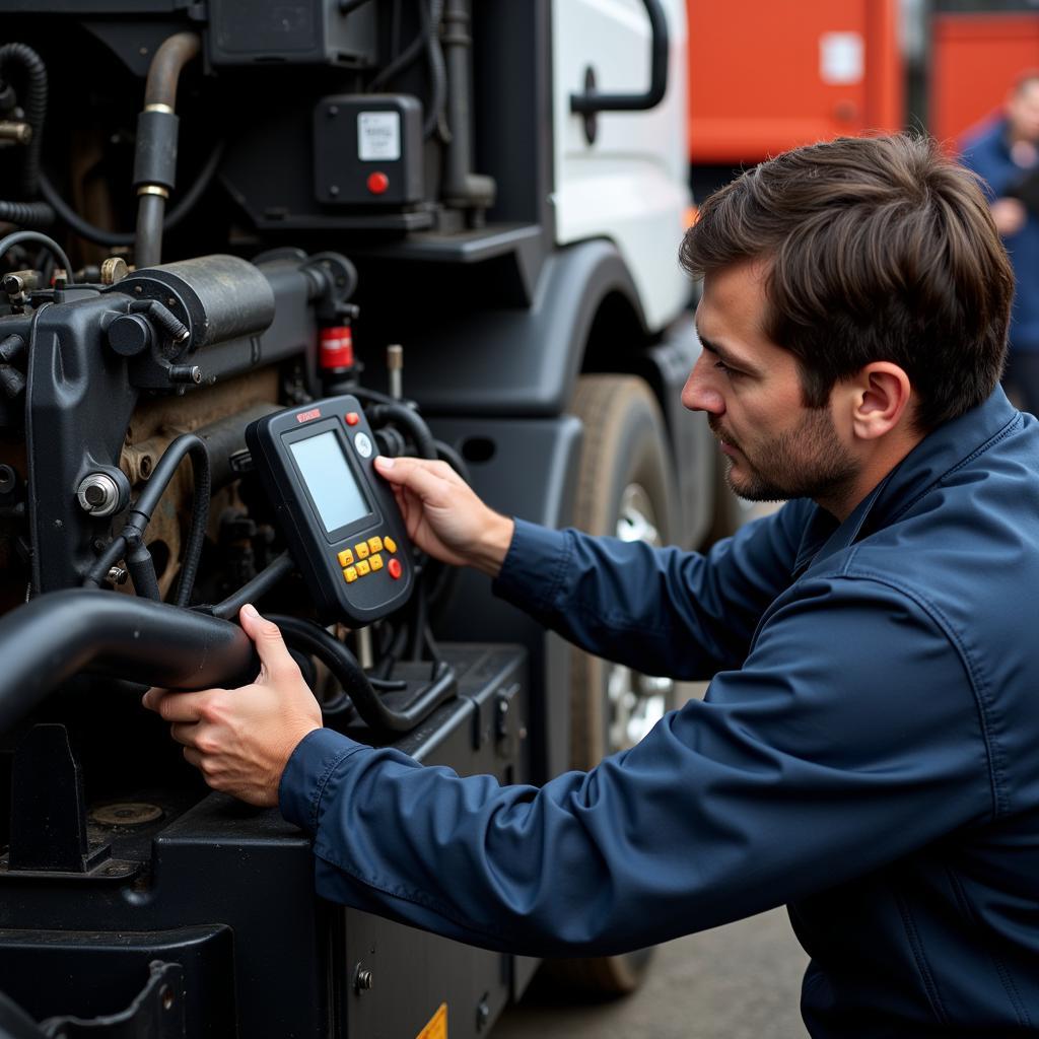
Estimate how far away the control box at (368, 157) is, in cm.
232.6
